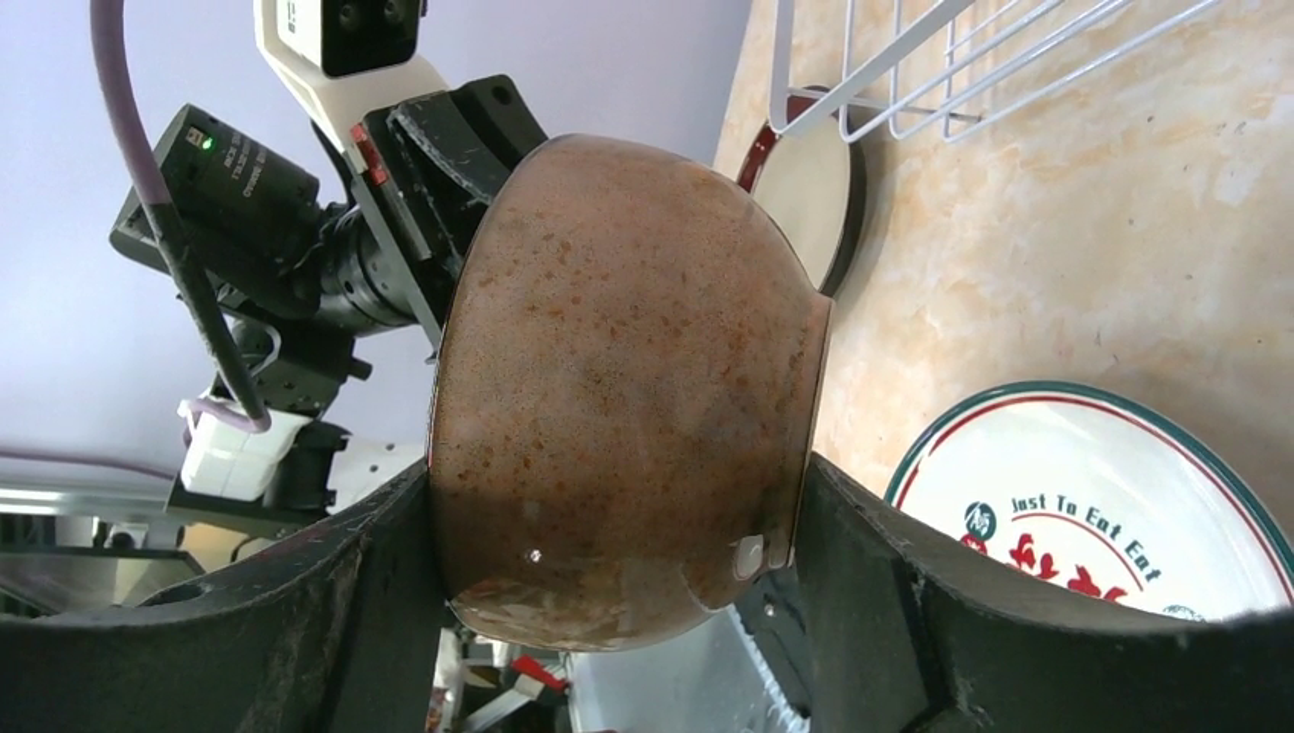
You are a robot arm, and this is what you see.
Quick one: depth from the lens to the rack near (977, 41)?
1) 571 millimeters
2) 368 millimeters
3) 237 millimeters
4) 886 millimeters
2)
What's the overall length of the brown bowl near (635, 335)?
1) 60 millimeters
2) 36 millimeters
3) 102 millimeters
3)
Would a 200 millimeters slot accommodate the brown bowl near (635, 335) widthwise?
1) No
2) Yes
2)
